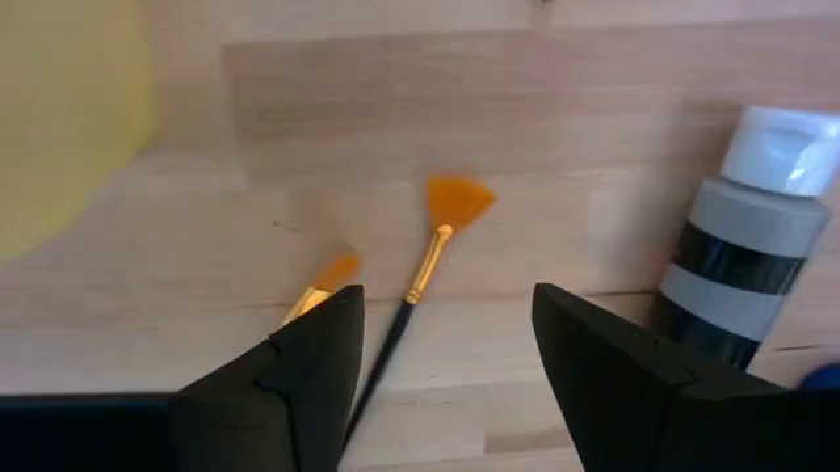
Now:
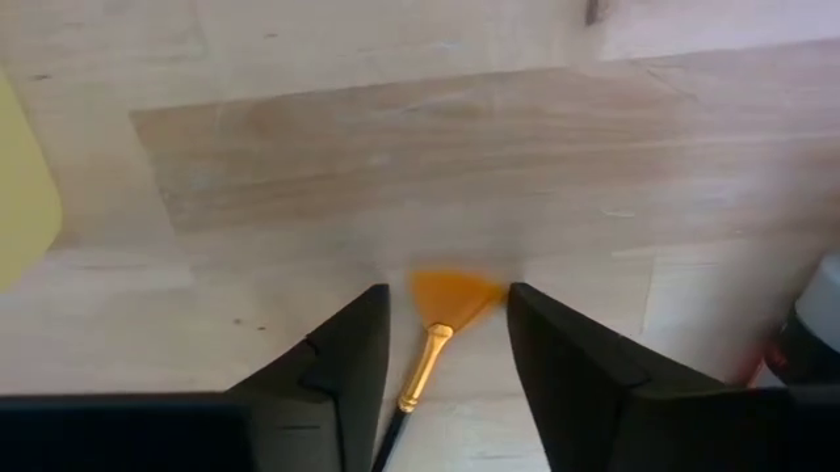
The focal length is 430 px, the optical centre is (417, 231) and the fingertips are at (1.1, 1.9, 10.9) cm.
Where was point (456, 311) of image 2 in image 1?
[458, 213]
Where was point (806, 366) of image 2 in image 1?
[710, 261]
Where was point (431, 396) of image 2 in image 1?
[432, 291]
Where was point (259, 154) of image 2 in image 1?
[311, 81]
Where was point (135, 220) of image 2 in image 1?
[208, 131]
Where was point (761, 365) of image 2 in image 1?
[670, 262]
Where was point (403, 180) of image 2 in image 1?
[416, 106]
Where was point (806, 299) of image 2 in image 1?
[698, 211]
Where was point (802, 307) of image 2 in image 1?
[697, 217]
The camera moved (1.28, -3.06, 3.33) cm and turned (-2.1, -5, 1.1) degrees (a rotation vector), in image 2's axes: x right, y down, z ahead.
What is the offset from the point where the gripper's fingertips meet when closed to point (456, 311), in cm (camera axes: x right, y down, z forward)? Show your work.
In image 1: (458, 213)
Lens distortion: small
Without the rotation = (458, 213) rotated by (2.1, 5, -1.1) degrees = (496, 196)
Shift in y = 196 - 311 = -115 px
Pixels from centre = 196 - 231 = -35 px
Depth = (focal length * move down - pixels from centre * move ahead) / shift = (430 * (-3.06) - (-35) * 3.33) / (-115) = (-1315.8 - (-116.55)) / (-115) = -1199.25 / (-115) = 10.4 cm
Right of the camera = (x - centre x) * depth / focal length = (456 - 417) * 10.4 / 430 = 0.9 cm
Down from the camera = (y - centre y) * depth / focal length = (311 - 231) * 10.4 / 430 = 1.9 cm
Offset = (right, down, depth) - fingertips = (0.9, 1.9, 10.4) - (1.1, 1.9, 10.9) = (-0.2, 0.0, -0.5) cm
Is that point where the fingertips would close? yes
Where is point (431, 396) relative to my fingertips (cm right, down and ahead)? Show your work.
In image 1: (432, 291)
Lens distortion: small
Without the rotation = (432, 291) rotated by (2.1, 5, -1.1) degrees = (471, 275)
Shift in y = 275 - 396 = -121 px
Pixels from centre = 275 - 231 = 44 px
Depth = (focal length * move down - pixels from centre * move ahead) / shift = (430 * (-3.06) - 44 * 3.33) / (-121) = (-1315.8 - 146.52) / (-121) = -1462.32 / (-121) = 12.1 cm
Right of the camera = (x - centre x) * depth / focal length = (431 - 417) * 12.1 / 430 = 0.4 cm
Down from the camera = (y - centre y) * depth / focal length = (396 - 231) * 12.1 / 430 = 4.6 cm
Offset = (right, down, depth) - fingertips = (0.4, 4.6, 12.1) - (1.1, 1.9, 10.9) = (-0.7, 2.7, 1.2) cm
Is that point where the fingertips would close? no
